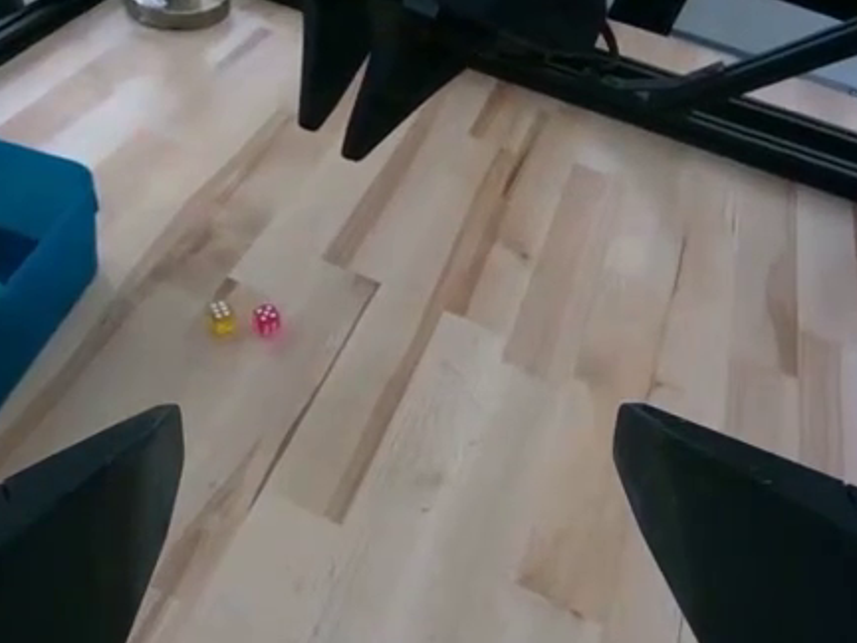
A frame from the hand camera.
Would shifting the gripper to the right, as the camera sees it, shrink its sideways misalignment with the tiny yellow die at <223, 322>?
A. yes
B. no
B
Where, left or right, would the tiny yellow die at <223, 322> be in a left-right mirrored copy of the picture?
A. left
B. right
B
